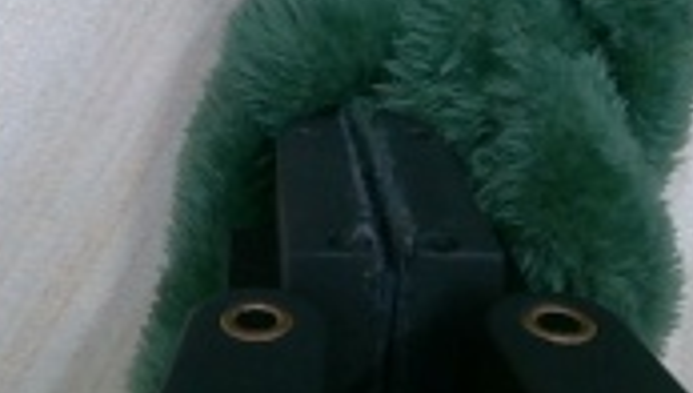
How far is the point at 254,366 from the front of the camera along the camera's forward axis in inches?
2.65

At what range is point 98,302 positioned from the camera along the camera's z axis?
110 mm

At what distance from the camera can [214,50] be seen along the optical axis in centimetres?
11.7

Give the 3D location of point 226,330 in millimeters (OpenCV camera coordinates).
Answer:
(-10, 11, 71)

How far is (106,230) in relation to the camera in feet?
0.365

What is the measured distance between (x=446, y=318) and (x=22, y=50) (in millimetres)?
70

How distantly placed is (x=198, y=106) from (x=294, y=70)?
0.068 ft

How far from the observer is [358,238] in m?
0.079

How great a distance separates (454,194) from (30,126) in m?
0.060

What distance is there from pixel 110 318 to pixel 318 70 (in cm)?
4.3

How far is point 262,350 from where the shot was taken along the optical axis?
6.9cm

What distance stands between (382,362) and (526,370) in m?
0.016

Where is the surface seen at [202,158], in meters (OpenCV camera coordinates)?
(-0.016, -0.004, 0.096)

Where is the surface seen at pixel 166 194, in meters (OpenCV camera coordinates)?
(-0.023, 0.000, 0.108)

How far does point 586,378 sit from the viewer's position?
0.067m

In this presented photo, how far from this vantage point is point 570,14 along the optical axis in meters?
0.094

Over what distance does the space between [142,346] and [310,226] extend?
3.6 centimetres

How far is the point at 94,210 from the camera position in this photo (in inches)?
4.39
